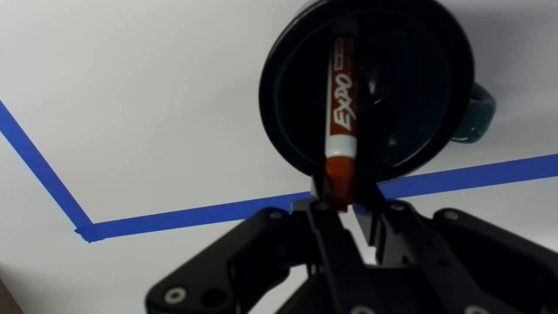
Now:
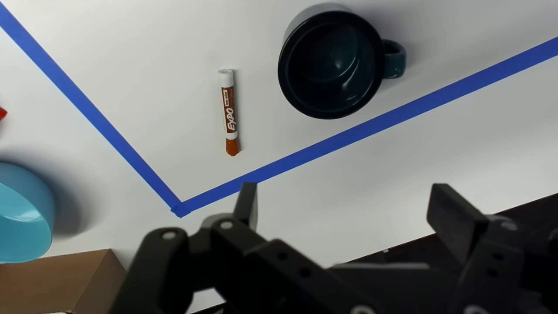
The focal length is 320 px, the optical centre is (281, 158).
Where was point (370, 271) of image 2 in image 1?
on the gripper
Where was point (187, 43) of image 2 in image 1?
out of view
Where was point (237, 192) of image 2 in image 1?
[174, 229]
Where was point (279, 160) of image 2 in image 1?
[242, 201]
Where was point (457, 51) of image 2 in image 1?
[546, 114]
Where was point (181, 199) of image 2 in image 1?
[93, 221]
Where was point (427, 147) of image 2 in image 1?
hidden
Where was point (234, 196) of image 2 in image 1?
[169, 233]
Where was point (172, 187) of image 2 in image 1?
[81, 202]
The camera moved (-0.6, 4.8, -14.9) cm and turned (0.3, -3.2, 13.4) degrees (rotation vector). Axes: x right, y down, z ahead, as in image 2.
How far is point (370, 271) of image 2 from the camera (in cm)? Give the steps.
Same point in image 1: it moves with the camera, so can't triangulate
Estimated depth: about 9.5 cm
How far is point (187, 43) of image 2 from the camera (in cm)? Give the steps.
Same point in image 1: out of view, so can't triangulate
Estimated depth: about 38.1 cm
